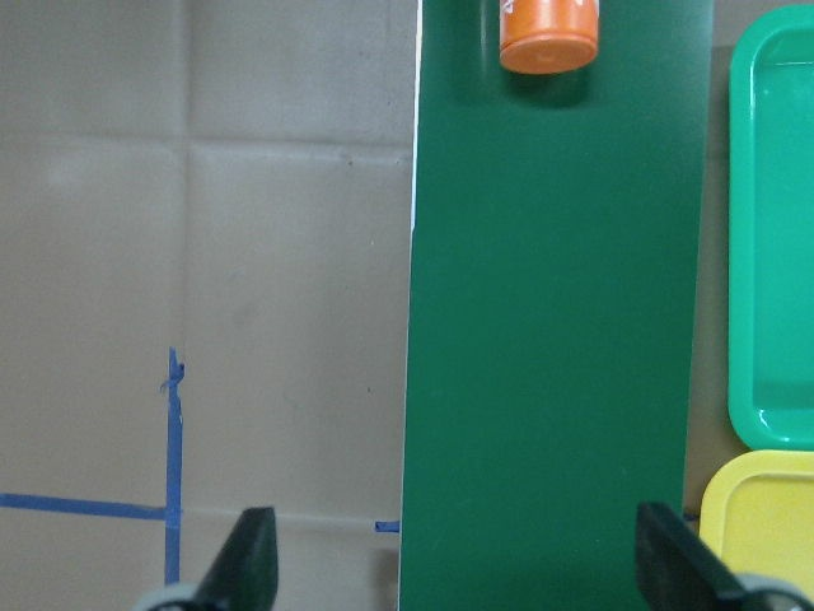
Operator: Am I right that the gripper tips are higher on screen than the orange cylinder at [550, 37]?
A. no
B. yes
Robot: A
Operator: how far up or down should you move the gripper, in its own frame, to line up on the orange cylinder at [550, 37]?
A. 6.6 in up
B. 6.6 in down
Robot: A
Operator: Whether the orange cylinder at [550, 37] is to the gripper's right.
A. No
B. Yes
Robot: B
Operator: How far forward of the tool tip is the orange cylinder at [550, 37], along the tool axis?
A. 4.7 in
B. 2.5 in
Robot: A
